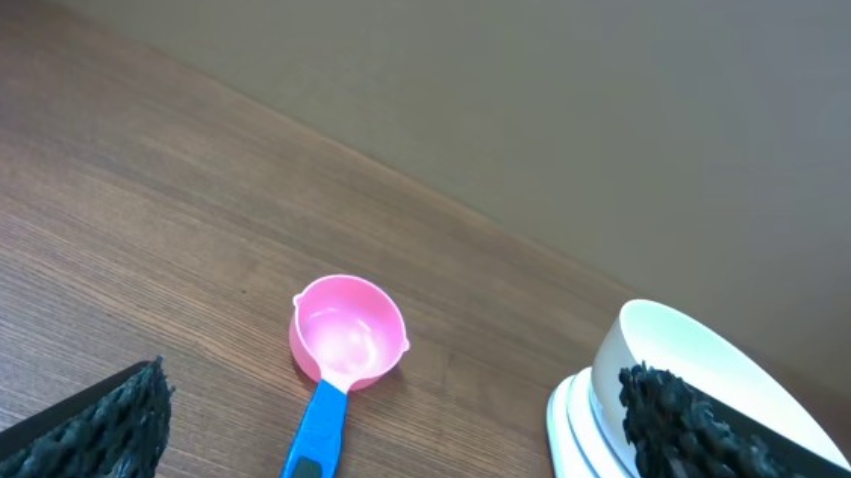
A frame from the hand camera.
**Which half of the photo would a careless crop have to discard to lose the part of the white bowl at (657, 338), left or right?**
Right

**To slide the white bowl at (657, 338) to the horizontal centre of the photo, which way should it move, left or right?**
Left

